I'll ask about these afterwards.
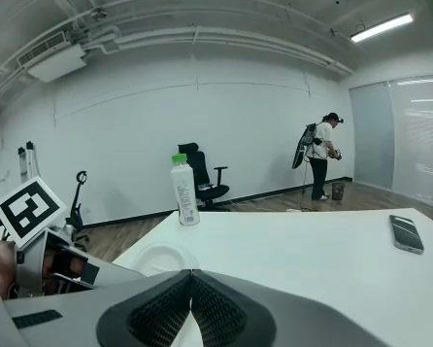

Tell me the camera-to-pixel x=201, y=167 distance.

2.33 m

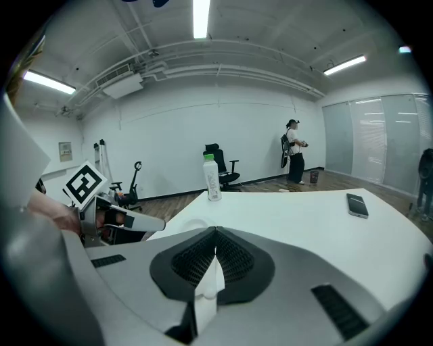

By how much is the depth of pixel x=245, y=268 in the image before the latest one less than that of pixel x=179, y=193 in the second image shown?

2.28 m

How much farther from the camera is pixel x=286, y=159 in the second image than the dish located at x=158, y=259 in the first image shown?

2.19 m

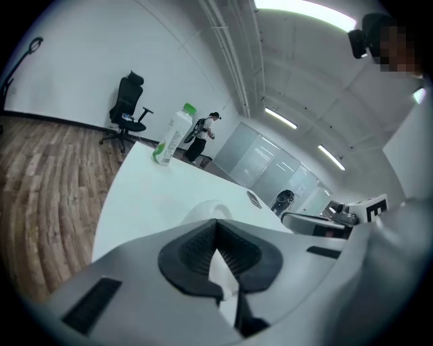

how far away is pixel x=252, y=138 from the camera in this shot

4.34 m

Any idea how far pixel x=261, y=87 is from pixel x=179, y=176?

4.44 m

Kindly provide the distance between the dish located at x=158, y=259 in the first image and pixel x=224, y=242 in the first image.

0.20 m

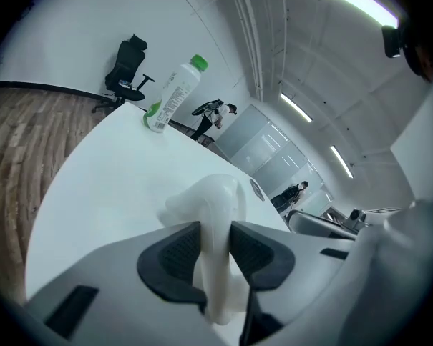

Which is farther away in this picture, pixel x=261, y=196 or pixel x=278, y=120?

Pixel x=278, y=120

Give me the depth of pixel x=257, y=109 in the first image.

2.62 m

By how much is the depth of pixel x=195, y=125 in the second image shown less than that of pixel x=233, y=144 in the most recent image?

2.36 m

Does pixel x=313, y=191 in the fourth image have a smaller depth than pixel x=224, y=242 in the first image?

No

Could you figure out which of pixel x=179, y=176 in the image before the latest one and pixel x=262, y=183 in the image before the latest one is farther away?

Pixel x=262, y=183 in the image before the latest one

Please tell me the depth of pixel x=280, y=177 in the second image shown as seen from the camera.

2.81 m

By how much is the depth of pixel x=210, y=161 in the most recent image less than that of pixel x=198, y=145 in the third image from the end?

1.93 m

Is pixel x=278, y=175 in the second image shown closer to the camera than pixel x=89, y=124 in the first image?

No

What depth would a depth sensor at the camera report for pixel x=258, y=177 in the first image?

2.78 m

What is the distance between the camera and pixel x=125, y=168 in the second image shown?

2.14 m

